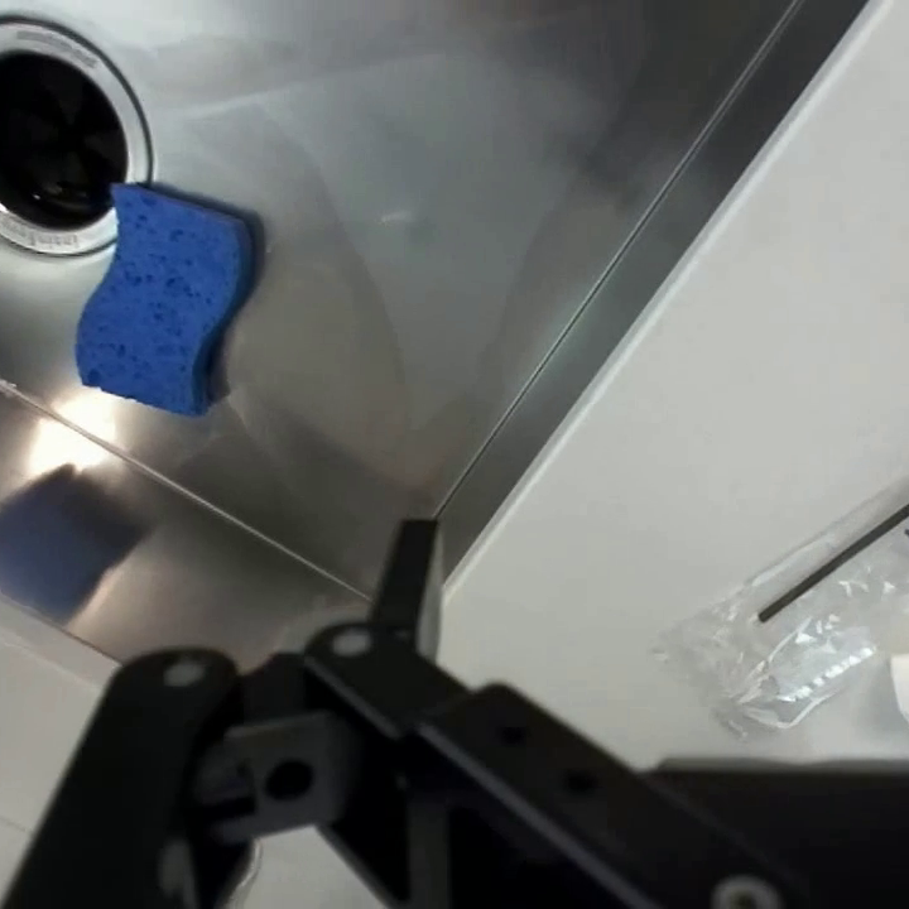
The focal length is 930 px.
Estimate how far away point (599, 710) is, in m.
0.390
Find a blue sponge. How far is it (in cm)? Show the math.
Pixel: (164, 297)
Endpoints: (142, 403), (192, 197)
Apparent size = √((192 − 142)² + (403 − 197)²) = 212 px
Actual size ≈ 11.7 cm
Distance from the camera = focal length × actual size / apparent size = 930 × 11.7 / 212 = 51.3 cm
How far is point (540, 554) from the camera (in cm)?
36.2
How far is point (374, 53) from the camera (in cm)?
43.7
